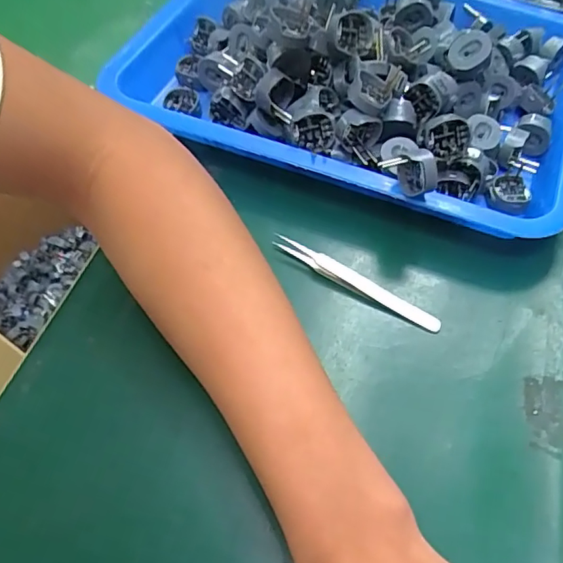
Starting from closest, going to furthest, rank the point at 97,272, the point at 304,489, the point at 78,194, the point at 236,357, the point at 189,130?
the point at 304,489 < the point at 236,357 < the point at 78,194 < the point at 97,272 < the point at 189,130

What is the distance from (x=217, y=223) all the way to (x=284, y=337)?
7.1 cm

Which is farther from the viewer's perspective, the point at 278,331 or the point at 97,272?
the point at 97,272

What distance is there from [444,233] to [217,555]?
0.238m

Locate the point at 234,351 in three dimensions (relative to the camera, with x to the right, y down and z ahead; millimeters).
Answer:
(-21, 32, 229)

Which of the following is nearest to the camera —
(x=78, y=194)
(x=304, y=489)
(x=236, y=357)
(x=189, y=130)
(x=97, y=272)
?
(x=304, y=489)

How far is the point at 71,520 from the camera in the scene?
0.239m

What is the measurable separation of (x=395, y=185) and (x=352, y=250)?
48 mm

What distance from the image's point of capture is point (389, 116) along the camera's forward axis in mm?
339

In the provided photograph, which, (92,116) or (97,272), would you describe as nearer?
(92,116)

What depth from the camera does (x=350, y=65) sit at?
13.48 inches

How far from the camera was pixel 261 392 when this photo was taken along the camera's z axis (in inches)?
8.70

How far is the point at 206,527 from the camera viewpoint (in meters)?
0.233

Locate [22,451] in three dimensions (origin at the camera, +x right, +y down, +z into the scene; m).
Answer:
(-0.127, 0.085, 0.259)

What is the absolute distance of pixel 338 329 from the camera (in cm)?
29.2

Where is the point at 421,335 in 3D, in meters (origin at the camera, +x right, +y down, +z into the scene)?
(0.082, 0.032, 0.288)

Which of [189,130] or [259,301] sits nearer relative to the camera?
[259,301]

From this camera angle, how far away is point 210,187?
0.959 ft

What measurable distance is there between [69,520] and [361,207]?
0.246 metres

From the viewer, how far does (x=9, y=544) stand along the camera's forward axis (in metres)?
0.233

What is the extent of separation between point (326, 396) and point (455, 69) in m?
0.254

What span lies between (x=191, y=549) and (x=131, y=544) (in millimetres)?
28

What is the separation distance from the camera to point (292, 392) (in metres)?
0.223
